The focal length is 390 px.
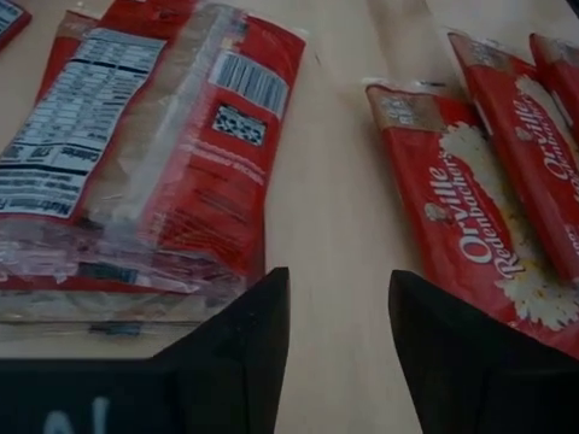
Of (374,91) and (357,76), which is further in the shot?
(357,76)

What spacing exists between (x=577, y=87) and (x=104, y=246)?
277mm

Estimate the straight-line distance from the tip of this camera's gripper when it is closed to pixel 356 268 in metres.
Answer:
0.08

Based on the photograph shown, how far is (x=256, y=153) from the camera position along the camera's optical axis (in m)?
0.18

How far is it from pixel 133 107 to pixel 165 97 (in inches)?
0.57

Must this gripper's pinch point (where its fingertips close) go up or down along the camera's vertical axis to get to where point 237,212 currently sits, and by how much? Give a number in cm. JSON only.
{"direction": "up", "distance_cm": 2.2}

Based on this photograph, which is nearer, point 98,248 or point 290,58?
point 98,248

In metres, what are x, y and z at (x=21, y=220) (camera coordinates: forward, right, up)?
(0.143, -0.095, -0.001)

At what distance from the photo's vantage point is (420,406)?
8.3 cm

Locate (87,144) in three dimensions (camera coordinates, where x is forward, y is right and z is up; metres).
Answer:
(0.159, -0.080, 0.029)

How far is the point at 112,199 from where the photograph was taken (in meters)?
0.15

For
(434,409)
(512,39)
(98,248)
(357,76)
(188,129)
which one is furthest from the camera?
(512,39)

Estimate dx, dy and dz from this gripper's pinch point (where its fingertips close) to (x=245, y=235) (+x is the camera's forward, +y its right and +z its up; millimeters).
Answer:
(48, -33, 13)

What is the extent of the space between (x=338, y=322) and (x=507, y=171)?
122 millimetres

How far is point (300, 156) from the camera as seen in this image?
0.21 m

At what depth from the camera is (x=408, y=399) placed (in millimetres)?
158

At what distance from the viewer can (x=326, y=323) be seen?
6.62 inches

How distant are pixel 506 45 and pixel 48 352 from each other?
13.38 inches

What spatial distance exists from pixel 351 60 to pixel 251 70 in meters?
0.09

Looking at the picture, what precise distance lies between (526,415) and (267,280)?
0.06 m

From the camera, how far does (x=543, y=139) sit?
0.21 metres

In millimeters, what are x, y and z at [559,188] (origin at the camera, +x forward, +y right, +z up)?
(192, 139, 15)

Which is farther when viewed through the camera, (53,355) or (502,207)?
(502,207)

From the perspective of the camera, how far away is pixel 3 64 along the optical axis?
0.678ft

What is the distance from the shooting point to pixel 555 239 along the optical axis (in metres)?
0.18

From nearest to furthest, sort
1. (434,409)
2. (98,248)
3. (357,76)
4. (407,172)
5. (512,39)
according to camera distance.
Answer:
(434,409) → (98,248) → (407,172) → (357,76) → (512,39)

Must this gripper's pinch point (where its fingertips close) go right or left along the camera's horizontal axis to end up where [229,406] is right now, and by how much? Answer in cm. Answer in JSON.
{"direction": "left", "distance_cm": 2.4}
